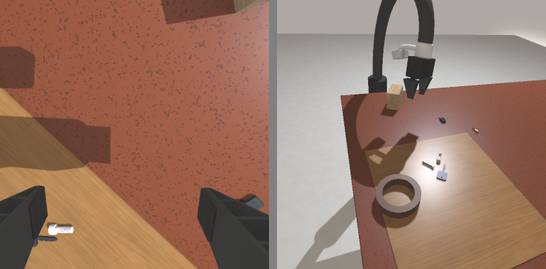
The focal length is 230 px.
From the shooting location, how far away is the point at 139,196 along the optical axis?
0.26m

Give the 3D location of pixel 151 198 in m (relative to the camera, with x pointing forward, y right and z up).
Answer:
(0.254, 0.018, -0.070)

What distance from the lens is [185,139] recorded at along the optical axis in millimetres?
223

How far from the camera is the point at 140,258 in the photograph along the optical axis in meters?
0.29

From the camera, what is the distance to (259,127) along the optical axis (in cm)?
20.7

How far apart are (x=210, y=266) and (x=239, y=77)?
0.21m

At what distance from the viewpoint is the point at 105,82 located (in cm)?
21.9

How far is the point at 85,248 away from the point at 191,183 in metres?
0.17

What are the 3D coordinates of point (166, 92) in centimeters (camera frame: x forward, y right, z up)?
(21.1, 2.9, 3.8)

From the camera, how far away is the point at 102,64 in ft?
0.70

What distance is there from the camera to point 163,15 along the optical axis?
0.623 feet

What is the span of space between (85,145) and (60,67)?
83 mm

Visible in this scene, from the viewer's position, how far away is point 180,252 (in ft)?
0.89

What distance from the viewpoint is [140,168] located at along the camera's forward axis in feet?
0.80

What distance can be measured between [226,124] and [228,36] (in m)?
0.07

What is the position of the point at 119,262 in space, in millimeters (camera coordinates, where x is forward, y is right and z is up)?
(295, -19, -163)
